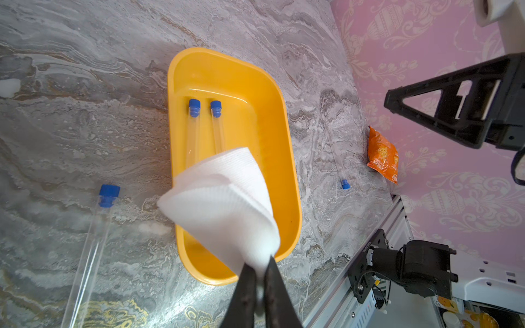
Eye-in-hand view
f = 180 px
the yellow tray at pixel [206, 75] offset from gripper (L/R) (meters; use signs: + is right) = -0.073
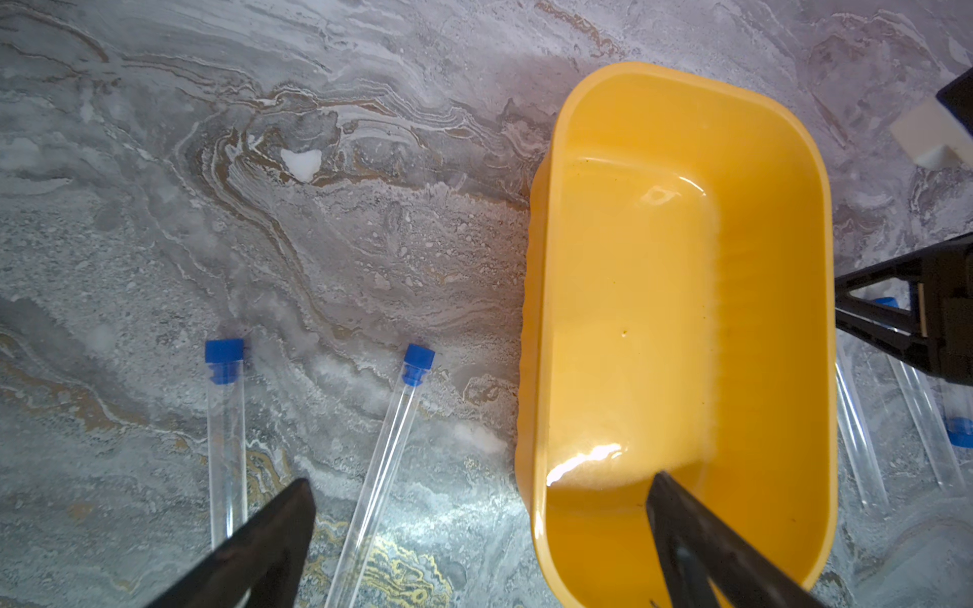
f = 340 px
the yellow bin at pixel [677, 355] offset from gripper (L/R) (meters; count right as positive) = 0.132
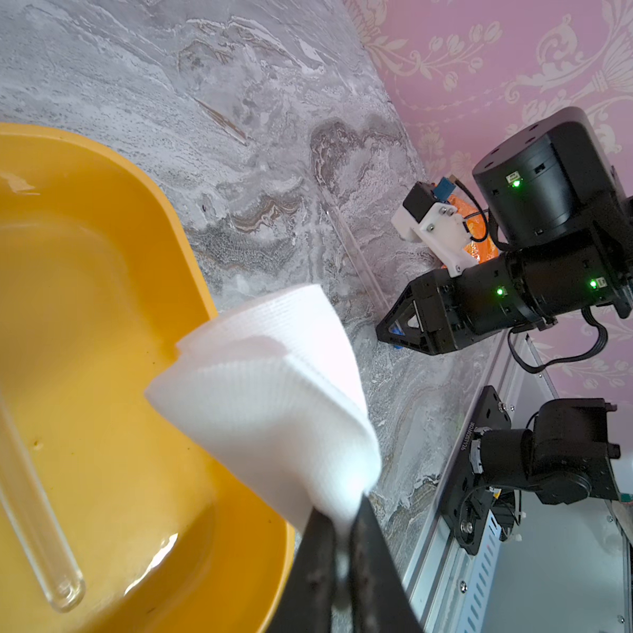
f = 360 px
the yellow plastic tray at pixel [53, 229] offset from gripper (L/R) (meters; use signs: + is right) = -0.164
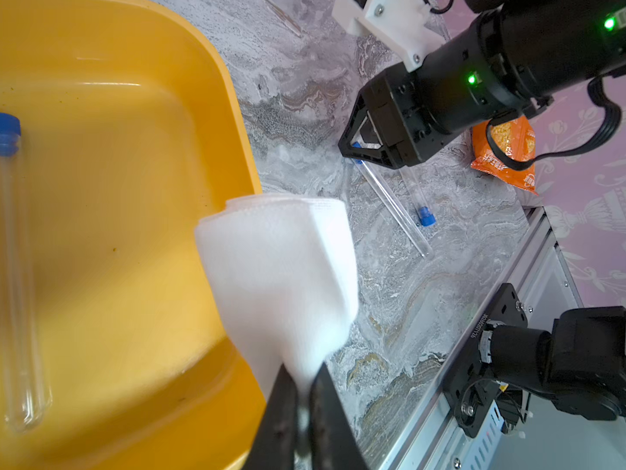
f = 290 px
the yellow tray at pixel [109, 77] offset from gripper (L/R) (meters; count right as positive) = -0.133
